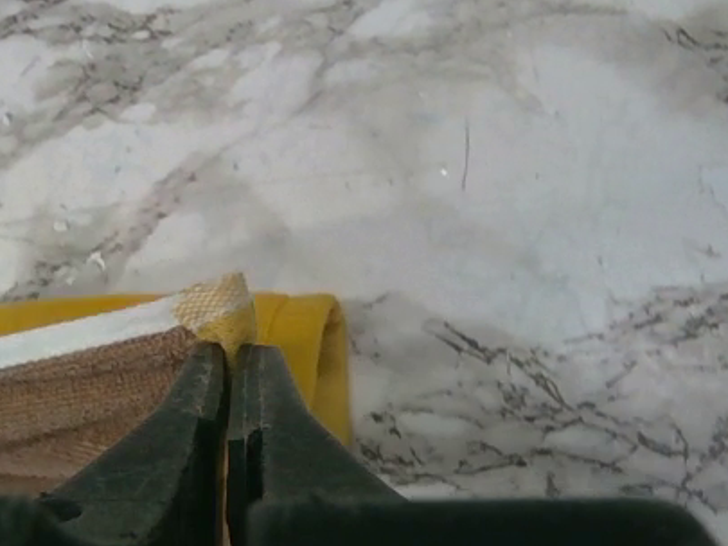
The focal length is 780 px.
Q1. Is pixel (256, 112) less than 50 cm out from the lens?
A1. yep

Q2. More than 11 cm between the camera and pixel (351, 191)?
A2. yep

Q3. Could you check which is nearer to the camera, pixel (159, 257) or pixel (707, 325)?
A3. pixel (707, 325)

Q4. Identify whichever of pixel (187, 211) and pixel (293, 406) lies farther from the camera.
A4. pixel (187, 211)

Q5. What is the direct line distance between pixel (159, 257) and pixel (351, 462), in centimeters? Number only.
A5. 17.0

